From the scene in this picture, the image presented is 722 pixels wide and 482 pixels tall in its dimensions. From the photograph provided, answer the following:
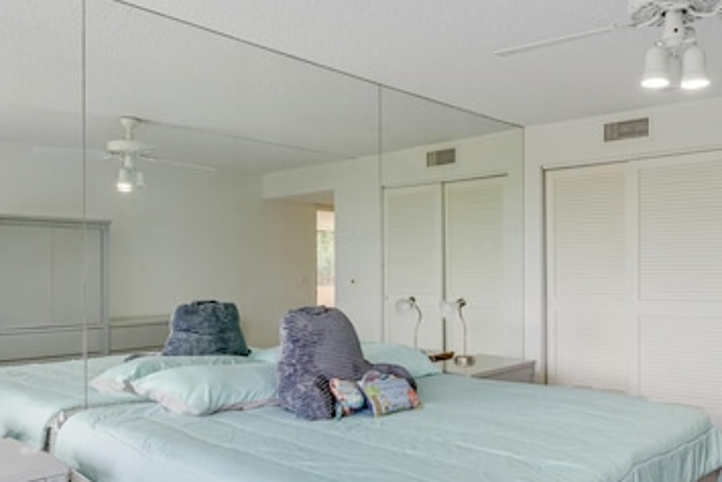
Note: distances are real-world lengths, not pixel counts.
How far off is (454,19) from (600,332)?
2.90 m

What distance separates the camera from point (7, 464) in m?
2.30

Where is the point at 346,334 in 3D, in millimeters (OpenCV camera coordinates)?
(-62, 465, 3294)

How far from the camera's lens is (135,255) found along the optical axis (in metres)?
3.26

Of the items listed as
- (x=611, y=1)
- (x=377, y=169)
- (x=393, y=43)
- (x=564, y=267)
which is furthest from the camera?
(x=564, y=267)

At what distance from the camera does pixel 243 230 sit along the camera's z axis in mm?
3590

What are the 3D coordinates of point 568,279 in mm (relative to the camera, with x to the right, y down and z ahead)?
(1684, 314, 5274)

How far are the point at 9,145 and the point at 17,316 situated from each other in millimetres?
718

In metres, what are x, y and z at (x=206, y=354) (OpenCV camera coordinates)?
(-0.75, 0.57, 3.35)

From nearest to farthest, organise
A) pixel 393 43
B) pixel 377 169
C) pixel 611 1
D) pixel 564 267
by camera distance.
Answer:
pixel 611 1
pixel 393 43
pixel 377 169
pixel 564 267

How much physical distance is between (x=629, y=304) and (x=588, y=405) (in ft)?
7.15

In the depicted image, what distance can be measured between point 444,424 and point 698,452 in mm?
1092

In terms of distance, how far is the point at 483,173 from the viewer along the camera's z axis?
522 centimetres

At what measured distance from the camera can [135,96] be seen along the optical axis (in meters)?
3.41

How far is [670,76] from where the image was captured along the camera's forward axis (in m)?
2.69

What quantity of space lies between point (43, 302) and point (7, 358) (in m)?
0.28

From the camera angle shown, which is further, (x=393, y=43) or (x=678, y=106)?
(x=678, y=106)

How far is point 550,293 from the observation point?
538cm

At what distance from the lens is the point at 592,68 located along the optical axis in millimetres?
3946

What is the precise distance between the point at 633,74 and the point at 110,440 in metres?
3.46

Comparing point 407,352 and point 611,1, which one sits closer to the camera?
point 611,1

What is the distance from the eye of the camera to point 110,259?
3218 mm

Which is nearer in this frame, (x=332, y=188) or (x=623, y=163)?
(x=332, y=188)
